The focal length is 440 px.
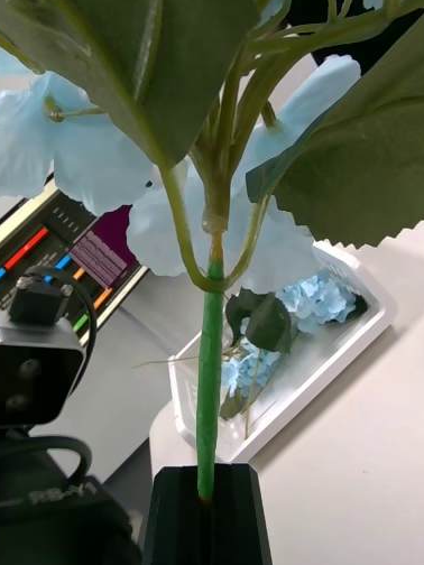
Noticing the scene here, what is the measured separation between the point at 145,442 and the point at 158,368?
0.490 metres

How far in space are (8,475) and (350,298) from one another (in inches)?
24.84

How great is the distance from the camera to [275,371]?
31.16 inches

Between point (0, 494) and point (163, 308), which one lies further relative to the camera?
point (163, 308)

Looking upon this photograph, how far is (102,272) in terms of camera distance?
2.025 metres

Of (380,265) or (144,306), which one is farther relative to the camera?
(144,306)

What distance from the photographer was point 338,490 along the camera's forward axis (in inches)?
21.32

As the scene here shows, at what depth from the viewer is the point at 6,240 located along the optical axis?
183.5 cm

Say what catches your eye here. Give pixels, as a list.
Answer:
- blue flower (102,151)

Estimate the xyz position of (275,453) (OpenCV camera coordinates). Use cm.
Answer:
(9.3, 25.1, 66.4)

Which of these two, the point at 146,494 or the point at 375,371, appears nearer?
the point at 375,371

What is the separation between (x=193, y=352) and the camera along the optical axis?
35.01 inches

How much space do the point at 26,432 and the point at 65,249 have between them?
1858 mm

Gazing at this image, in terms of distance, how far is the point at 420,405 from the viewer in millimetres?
537

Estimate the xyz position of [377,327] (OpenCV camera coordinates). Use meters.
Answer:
(0.235, 0.064, 0.638)

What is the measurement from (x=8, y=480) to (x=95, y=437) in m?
2.647

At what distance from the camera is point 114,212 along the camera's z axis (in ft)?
6.848

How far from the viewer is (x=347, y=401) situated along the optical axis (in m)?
0.629
